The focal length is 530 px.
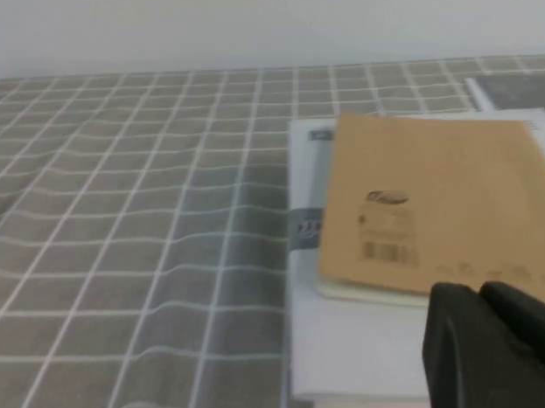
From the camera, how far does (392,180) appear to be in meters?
0.35

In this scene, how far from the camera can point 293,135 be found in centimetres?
44.1

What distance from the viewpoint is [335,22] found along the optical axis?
2.391 ft

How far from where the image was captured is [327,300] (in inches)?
10.58

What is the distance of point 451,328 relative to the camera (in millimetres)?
96

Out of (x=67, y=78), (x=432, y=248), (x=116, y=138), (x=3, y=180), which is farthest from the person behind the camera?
(x=67, y=78)

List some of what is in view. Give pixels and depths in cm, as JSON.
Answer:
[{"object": "white book", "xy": [351, 343], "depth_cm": 24.5}, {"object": "tan paper notebook", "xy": [432, 199], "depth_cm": 32.6}]

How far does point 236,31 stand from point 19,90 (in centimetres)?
32.2

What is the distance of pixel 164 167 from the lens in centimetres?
52.7

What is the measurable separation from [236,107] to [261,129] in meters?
0.08

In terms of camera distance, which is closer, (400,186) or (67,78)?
(400,186)

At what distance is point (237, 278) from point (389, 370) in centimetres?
16.1

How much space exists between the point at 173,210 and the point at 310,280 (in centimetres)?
20.6

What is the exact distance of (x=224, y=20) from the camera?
0.73 m

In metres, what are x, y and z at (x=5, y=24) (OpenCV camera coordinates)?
(-0.378, -0.256, 0.755)

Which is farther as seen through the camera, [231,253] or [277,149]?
[277,149]

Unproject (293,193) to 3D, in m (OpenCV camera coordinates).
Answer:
(0.014, -0.007, 0.362)

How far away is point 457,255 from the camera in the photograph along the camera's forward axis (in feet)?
0.92
